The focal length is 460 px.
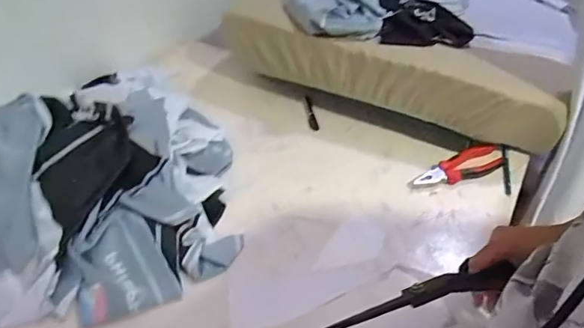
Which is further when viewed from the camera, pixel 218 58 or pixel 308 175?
pixel 218 58

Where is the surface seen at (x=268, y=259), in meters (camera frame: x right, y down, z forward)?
(-0.032, 0.133, 0.644)

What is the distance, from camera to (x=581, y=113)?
0.707 m

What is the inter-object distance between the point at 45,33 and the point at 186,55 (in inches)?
10.93

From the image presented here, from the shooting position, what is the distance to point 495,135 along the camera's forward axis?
744mm

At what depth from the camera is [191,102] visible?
35.26 inches

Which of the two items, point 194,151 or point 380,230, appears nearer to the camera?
point 380,230

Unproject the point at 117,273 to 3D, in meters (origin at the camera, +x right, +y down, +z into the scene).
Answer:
(-0.234, 0.147, 0.629)

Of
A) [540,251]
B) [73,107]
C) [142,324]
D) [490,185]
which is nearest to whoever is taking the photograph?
[540,251]

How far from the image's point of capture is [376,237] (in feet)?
2.190

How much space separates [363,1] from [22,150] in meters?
0.623

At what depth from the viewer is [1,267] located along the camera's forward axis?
0.631 meters

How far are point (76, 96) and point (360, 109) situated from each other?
1.689 ft

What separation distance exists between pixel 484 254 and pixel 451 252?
4.46 inches

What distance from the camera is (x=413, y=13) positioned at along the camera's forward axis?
844mm

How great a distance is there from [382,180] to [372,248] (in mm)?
139

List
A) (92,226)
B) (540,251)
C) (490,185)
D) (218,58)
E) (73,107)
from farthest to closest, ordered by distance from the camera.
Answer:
(218,58) → (73,107) → (490,185) → (92,226) → (540,251)

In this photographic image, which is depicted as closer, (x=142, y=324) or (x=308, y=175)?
(x=142, y=324)

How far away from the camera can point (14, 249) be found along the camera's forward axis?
642 mm

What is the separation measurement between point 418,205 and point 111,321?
0.462 meters

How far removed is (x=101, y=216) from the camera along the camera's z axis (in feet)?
2.177

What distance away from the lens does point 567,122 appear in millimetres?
717

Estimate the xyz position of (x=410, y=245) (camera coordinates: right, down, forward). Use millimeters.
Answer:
(171, 117, 657)
